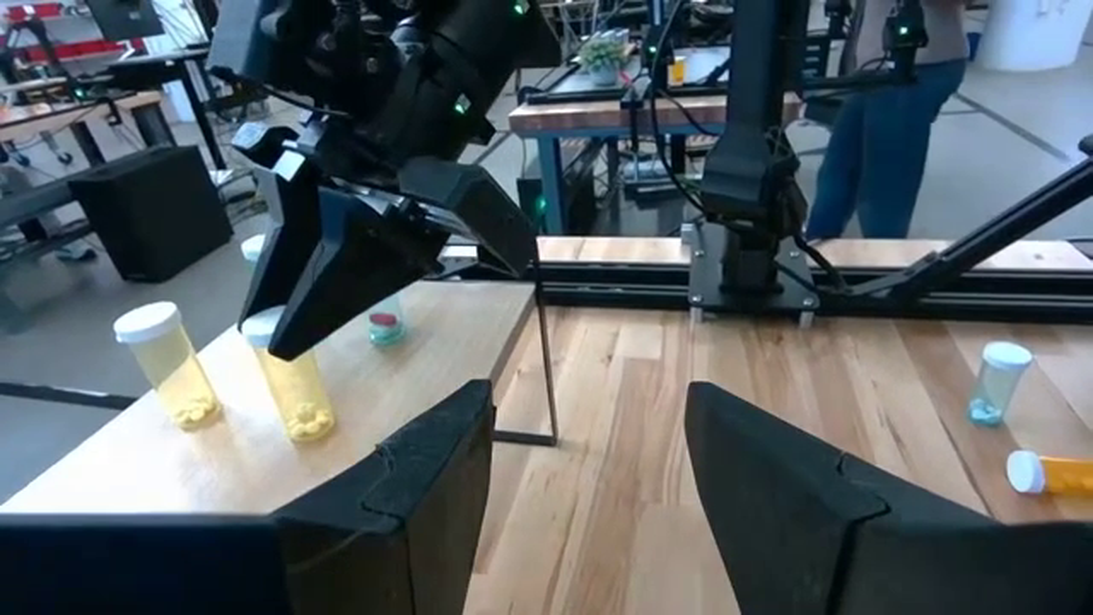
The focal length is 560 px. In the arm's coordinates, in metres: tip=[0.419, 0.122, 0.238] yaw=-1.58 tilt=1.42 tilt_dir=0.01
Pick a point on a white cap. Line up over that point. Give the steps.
White cap: pixel (146, 323)
Spot straight below the gripper: below the image
Error right in the image ≈ -0.205 m
Error up in the image ≈ 0.136 m
Image right, in the arm's axes = (cos(yaw), sin(yaw)) = (cos(-1.58), sin(-1.58)) = (-0.009, -1.000)
Image up, in the arm's axes = (-sin(yaw), cos(yaw)) = (1.000, -0.009)
Move = error right × image right + error up × image up = -0.205 × (-0.009, -1.000) + 0.136 × (1.000, -0.009) = (0.138, 0.204) m
Goal = tip + move = (0.419, 0.122) + (0.138, 0.204) = (0.557, 0.326) m
Length of the move = √(0.138² + 0.204²) = 0.246 m
Already lined up (within 0.02 m)? 0.246 ≥ 0.02, so no
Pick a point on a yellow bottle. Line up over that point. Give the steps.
Yellow bottle: pixel (1042, 475)
Spot straight below the gripper: below the image
Error right in the image ≈ 0.279 m
Error up in the image ≈ 0.170 m
Image right, in the arm's axes = (cos(yaw), sin(yaw)) = (cos(-1.58), sin(-1.58)) = (-0.009, -1.000)
Image up, in the arm's axes = (-sin(yaw), cos(yaw)) = (1.000, -0.009)
Move = error right × image right + error up × image up = 0.279 × (-0.009, -1.000) + 0.170 × (1.000, -0.009) = (0.167, -0.281) m
Goal = tip + move = (0.419, 0.122) + (0.167, -0.281) = (0.586, -0.159) m
Length of the move = √(0.167² + (-0.281)²) = 0.327 m
Already lined up (within 0.02 m)? 0.327 ≥ 0.02, so no
